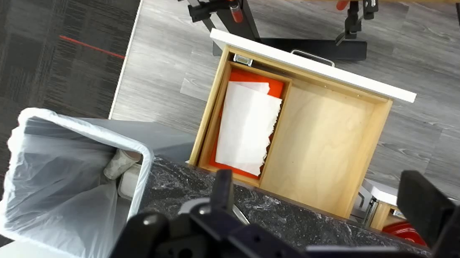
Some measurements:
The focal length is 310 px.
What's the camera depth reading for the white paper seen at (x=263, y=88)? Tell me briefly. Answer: Estimated at 0.727 m.
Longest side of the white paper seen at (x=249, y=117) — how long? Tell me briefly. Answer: close to 0.192 m
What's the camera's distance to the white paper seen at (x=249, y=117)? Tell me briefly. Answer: Somewhere near 0.734 m.
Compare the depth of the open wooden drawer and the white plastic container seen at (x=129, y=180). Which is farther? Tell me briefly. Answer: The white plastic container is deeper.
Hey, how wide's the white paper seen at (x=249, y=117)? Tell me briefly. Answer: My estimate is 0.120 m.
